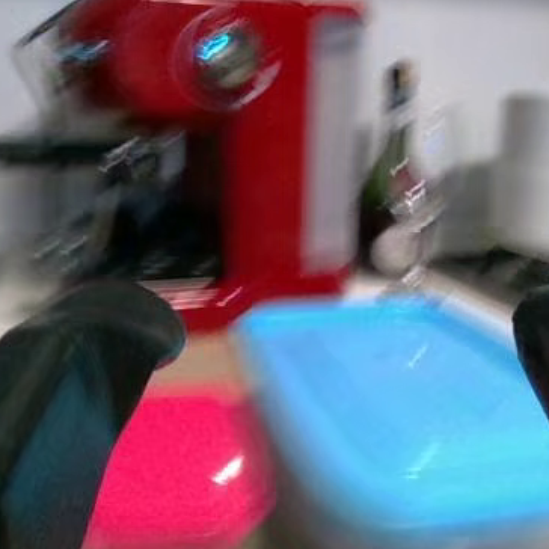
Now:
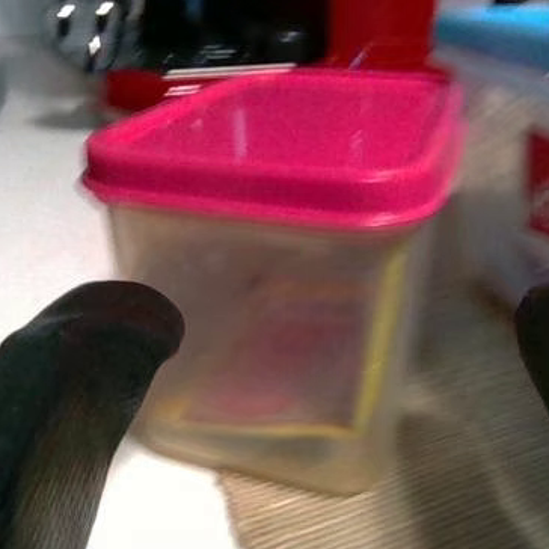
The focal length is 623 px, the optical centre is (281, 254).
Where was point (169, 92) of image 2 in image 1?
hidden
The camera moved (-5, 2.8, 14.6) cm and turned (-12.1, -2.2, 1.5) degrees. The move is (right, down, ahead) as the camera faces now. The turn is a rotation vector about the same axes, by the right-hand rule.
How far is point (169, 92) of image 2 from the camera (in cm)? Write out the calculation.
Same point in image 1: hidden, so can't triangulate
Depth ~ 33.7 cm
